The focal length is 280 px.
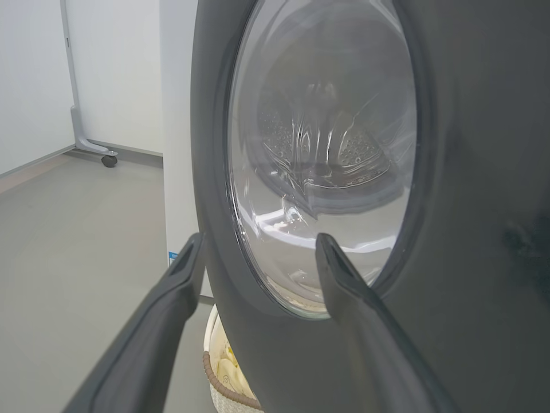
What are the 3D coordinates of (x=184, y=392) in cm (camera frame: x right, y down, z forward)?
(-15.8, 32.4, 48.3)

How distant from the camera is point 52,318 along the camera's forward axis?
0.552 meters

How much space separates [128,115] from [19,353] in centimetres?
88.8

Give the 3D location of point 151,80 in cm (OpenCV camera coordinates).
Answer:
(-45.8, -46.6, 100.9)

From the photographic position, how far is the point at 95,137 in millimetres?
1157

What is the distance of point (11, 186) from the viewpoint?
0.919 metres

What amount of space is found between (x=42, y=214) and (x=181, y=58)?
766mm

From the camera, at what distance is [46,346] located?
0.503 metres

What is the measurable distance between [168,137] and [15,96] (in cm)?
79.1

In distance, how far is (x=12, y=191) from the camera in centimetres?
89.5

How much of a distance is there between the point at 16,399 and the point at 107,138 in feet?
3.250

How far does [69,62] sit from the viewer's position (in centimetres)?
99.8

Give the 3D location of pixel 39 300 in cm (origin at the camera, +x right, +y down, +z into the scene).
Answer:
(-51.4, 20.7, 57.9)

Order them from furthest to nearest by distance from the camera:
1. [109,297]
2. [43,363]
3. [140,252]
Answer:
[140,252] > [109,297] > [43,363]

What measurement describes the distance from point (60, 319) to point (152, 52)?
2.887 ft

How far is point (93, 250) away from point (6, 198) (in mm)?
445

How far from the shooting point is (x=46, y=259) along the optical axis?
67.7cm

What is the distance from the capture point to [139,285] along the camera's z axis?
660 millimetres

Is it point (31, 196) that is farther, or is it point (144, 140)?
point (144, 140)

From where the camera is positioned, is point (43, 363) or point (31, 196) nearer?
point (43, 363)

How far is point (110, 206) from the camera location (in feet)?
2.984

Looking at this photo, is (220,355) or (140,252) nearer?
(220,355)

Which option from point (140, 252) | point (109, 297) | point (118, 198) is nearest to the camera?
point (109, 297)
